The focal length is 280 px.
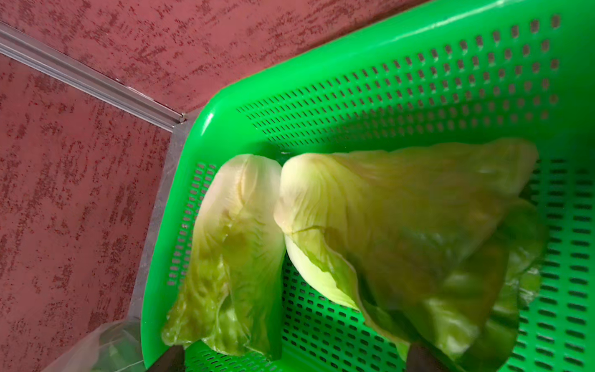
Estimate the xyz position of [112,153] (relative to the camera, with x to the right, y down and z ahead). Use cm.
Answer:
(-38.0, -6.2, 56.9)

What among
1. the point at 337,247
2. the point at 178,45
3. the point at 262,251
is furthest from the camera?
the point at 178,45

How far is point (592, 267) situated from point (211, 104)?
0.31 m

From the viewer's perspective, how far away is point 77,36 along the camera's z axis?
0.44m

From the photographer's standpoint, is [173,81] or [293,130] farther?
[173,81]

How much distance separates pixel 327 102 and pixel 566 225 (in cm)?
17.1

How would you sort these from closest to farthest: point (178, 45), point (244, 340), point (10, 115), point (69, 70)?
point (244, 340) → point (178, 45) → point (10, 115) → point (69, 70)

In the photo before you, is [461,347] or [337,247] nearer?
[461,347]

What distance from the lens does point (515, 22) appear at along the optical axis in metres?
0.14

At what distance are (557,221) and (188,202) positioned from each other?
1.011 feet

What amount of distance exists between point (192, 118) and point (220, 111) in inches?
12.87

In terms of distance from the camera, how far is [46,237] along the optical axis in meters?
0.48

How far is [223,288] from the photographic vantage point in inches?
7.76

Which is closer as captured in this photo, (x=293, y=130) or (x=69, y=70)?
(x=293, y=130)

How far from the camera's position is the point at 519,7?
0.443ft

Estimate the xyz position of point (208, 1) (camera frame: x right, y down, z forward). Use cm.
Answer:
(-10.5, -20.1, 34.1)

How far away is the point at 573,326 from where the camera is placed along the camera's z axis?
152 mm

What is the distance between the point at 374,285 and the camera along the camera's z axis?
0.416 ft

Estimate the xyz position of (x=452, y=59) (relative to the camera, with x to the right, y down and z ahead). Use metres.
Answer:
(0.088, -0.066, 0.166)

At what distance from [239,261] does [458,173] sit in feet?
0.50

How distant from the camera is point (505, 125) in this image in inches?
7.46

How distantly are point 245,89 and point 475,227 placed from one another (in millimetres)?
216

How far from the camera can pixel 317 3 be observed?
322 mm
